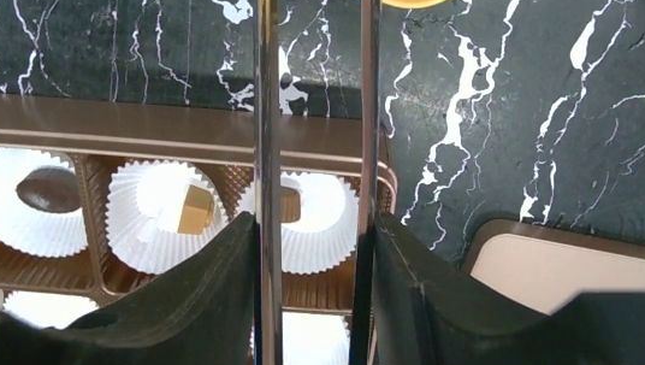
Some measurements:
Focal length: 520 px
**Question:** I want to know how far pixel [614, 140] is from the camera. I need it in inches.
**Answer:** Pixel [614, 140] sits about 11.7 inches away.

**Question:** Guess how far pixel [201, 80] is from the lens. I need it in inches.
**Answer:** 11.4 inches or so.

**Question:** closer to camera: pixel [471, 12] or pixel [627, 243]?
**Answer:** Pixel [471, 12], it seems.

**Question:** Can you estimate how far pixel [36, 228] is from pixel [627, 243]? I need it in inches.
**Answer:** I get 14.3 inches.

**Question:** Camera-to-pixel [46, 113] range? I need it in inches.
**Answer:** I'd say 10.8 inches.

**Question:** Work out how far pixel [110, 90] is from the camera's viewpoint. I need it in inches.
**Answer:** 11.6 inches, roughly.

